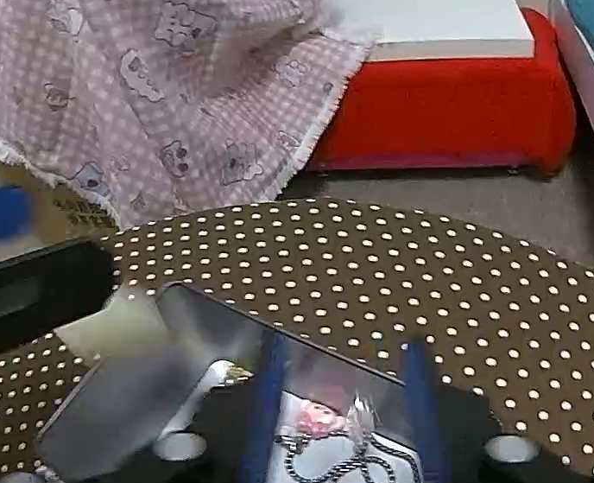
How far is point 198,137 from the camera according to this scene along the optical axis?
86.2 cm

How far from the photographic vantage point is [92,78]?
0.703m

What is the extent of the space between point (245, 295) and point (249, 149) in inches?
29.60

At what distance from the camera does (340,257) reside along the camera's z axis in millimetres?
298

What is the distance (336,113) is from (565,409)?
1.041 meters

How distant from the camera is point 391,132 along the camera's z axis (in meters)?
1.196

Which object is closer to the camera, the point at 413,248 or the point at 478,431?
the point at 478,431

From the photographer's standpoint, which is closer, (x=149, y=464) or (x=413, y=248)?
(x=149, y=464)

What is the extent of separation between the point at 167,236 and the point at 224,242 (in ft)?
0.132

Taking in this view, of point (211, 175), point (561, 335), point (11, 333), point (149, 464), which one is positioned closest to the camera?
point (149, 464)

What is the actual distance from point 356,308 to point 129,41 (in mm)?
631

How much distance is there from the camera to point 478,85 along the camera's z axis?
1.072 meters

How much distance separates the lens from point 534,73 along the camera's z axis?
1.022 m

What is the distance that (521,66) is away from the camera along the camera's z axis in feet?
3.362

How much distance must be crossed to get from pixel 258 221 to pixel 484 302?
0.145m

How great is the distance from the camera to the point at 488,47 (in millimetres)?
1045

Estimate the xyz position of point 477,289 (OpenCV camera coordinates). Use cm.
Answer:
(9.3, 2.5, 26.5)

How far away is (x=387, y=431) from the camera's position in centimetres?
21.3

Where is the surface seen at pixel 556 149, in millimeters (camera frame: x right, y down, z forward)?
(616, -216, 1153)

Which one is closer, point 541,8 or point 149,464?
point 149,464

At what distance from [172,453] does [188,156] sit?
798 mm

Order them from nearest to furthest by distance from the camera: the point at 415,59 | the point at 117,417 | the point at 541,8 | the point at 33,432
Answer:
the point at 117,417 → the point at 33,432 → the point at 415,59 → the point at 541,8

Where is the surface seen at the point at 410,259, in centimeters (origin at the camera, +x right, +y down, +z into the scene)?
(6.2, 1.0, 28.6)
